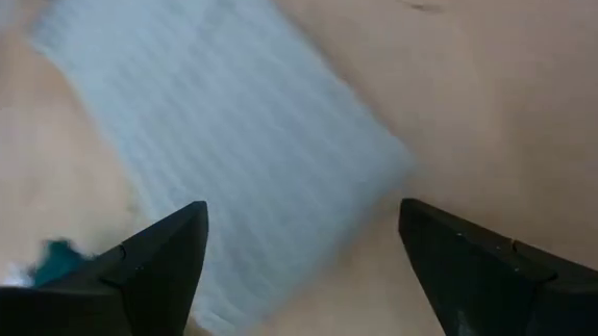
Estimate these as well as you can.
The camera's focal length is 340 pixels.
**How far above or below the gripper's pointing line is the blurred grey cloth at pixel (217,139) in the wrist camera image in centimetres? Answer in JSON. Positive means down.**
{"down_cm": -1.2}

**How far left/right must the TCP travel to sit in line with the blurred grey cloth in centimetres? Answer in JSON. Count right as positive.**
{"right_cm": -3.3}

